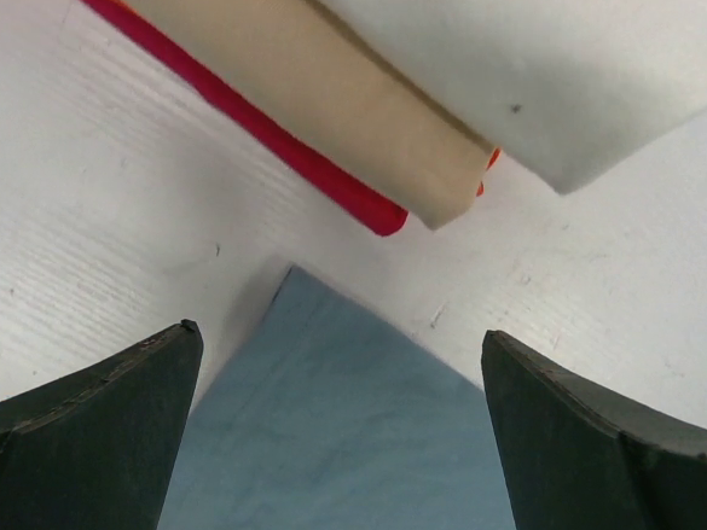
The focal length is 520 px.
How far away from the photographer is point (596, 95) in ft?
0.357

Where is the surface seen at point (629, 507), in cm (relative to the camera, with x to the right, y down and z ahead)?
(3.6, 3.2, 6.7)

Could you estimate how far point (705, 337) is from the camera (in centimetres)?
26.6

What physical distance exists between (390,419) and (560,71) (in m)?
0.169

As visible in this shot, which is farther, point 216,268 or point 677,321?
point 677,321

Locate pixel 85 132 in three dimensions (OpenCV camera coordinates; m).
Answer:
(-0.093, -0.046, 0.181)

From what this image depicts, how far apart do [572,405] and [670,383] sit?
0.224m

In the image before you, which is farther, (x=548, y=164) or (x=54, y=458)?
(x=548, y=164)

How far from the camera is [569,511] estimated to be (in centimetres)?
8.6

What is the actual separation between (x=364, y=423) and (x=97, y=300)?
122mm

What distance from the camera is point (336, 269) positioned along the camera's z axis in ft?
0.698

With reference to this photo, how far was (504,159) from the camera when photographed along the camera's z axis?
0.718 feet

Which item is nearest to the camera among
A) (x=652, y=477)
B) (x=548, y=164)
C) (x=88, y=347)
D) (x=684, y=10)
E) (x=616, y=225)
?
(x=652, y=477)

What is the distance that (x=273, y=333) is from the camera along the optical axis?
213mm

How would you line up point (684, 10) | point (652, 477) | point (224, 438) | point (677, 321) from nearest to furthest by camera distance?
point (652, 477) → point (684, 10) → point (224, 438) → point (677, 321)

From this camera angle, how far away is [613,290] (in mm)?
247

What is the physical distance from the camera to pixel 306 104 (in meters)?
0.129

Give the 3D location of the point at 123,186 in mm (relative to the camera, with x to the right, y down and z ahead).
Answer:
(-82, -28, 188)

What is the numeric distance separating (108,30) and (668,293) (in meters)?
0.267

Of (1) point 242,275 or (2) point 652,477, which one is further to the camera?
(1) point 242,275

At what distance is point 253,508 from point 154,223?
132 mm

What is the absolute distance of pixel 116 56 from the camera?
17.9cm

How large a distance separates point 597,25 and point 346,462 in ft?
0.643
